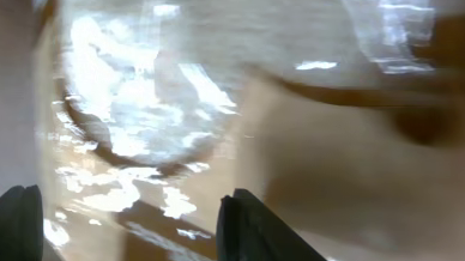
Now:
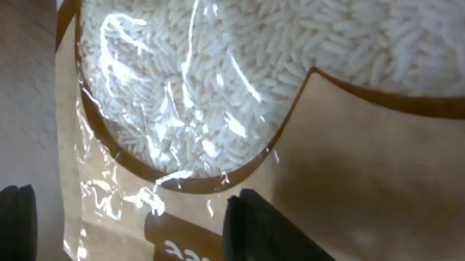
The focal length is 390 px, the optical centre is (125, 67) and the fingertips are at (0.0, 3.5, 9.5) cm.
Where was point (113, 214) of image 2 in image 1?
[83, 198]
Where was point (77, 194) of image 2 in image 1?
[54, 181]
